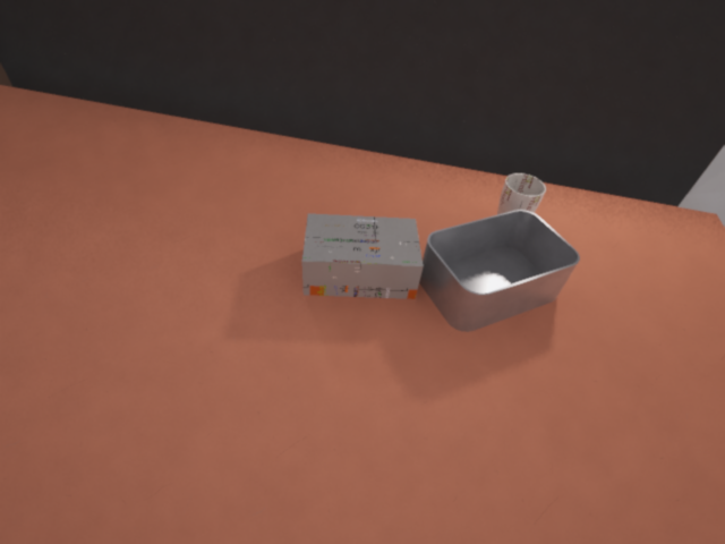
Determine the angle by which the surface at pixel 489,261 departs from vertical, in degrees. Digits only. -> 90
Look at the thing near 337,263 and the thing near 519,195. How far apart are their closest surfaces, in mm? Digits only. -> 176
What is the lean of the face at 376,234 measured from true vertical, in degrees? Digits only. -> 90
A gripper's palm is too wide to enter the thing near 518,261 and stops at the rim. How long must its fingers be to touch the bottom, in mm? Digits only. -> 79
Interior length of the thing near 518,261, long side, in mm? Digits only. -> 199
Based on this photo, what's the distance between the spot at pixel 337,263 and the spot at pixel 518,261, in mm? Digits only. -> 327
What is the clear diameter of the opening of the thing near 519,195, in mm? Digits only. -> 63
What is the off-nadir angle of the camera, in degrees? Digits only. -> 44
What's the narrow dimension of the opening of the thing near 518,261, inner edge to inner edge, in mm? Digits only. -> 128
